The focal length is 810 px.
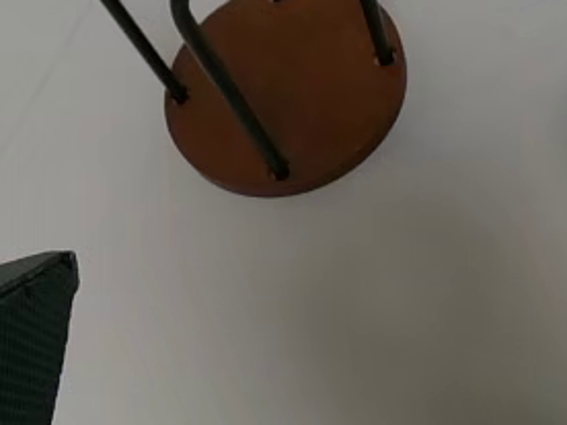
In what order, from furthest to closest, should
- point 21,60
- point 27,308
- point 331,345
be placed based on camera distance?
point 21,60 > point 331,345 > point 27,308

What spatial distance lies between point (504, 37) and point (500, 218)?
3.07 inches

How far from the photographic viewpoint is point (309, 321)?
30.0 centimetres

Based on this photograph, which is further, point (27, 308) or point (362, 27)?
point (362, 27)

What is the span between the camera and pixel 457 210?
0.986 feet

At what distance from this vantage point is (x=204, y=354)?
30.6 centimetres

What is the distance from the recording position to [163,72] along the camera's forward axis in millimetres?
338

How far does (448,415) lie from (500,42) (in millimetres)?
149

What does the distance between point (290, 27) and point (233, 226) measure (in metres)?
0.093

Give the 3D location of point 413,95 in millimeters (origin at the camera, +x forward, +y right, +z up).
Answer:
(326, 52, 47)

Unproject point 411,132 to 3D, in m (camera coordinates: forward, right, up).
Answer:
(0.319, 0.050, 0.031)

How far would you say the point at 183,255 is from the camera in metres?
0.326

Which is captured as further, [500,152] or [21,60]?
[21,60]

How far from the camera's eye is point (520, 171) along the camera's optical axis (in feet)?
0.982

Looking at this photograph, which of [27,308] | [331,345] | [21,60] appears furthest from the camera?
[21,60]

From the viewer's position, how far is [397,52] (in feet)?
1.090

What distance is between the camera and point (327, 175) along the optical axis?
31.8cm

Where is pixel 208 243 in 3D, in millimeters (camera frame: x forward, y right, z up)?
(326, -30, -13)

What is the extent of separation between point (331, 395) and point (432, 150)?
0.331ft

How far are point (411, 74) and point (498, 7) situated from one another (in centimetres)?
4.4

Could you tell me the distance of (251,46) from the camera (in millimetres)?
355

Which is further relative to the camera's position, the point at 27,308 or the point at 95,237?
the point at 95,237

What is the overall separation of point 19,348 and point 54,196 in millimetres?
289
